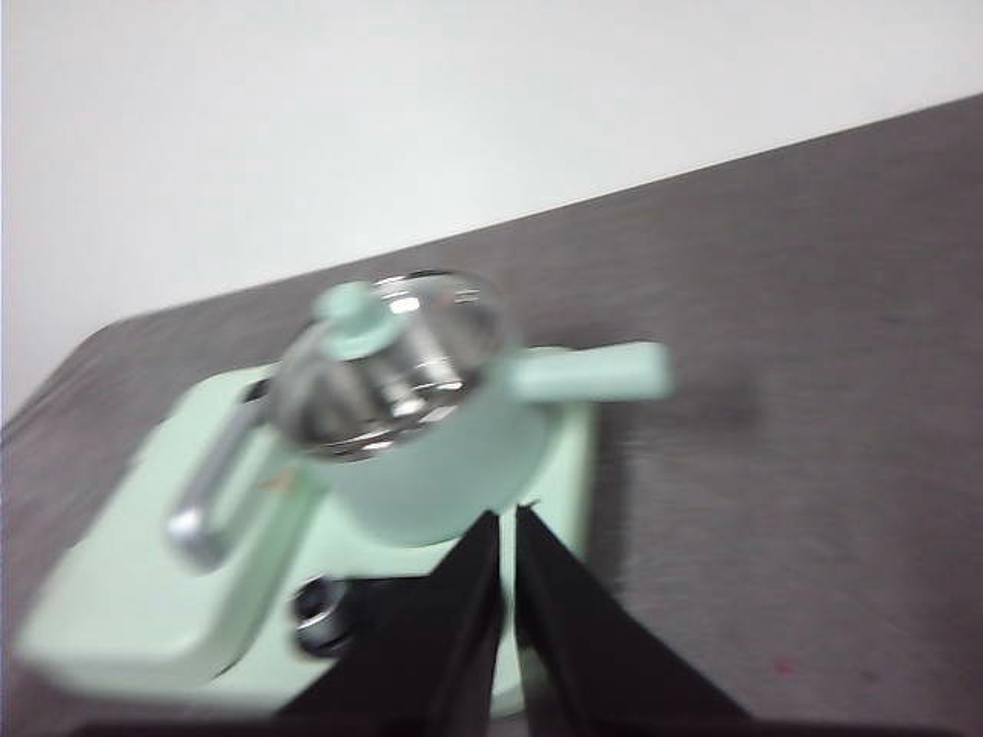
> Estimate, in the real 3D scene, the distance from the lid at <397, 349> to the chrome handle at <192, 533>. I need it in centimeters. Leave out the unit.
15.6
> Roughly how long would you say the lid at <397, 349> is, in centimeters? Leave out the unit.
15.1
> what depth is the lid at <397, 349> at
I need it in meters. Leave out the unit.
0.402
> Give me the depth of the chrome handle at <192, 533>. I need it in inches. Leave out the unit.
15.6
